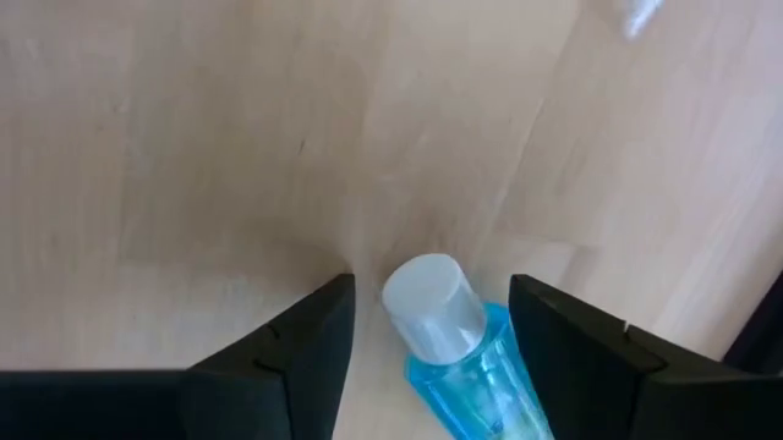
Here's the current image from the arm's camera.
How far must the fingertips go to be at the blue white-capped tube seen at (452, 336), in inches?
0.6 in
